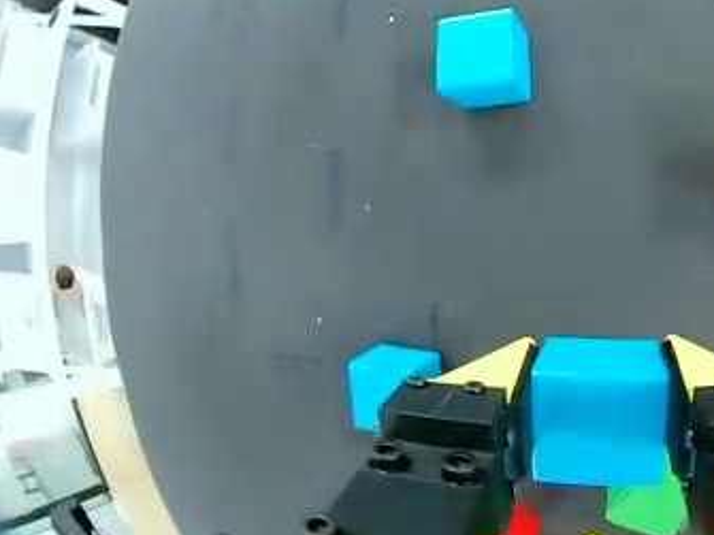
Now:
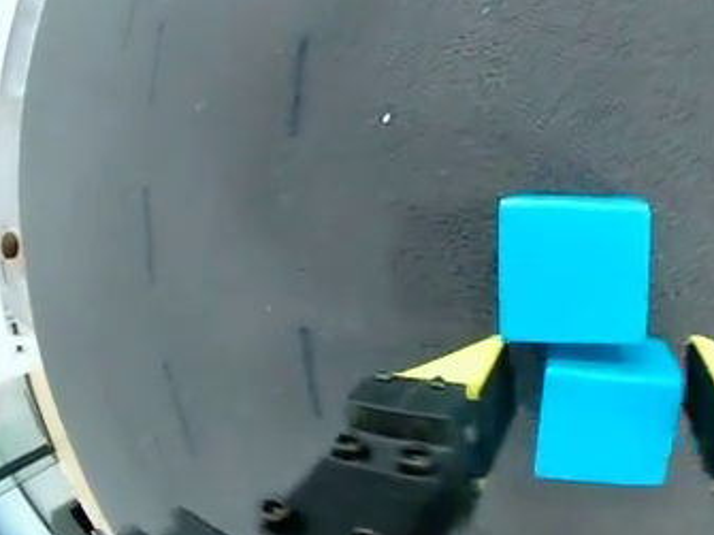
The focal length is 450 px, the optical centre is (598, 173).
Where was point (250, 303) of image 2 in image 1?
[304, 153]
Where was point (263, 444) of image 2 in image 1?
[297, 268]
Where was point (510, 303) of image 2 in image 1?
[447, 69]
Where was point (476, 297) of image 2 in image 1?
[444, 109]
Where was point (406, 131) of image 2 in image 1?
[406, 26]
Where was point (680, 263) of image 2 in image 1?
[566, 71]
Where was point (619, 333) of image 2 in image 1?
[504, 77]
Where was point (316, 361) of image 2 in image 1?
[344, 179]
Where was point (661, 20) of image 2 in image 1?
out of view
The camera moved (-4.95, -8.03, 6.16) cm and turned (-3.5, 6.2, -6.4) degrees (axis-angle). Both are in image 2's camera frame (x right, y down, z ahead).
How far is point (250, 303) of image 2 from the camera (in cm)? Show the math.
In image 1: (304, 153)
Lens distortion: too large to triangulate
Depth by eye ≈ 10.9 cm
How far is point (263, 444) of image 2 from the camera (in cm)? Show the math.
In image 1: (297, 268)
Lens distortion: too large to triangulate
Depth by eye ≈ 10.6 cm
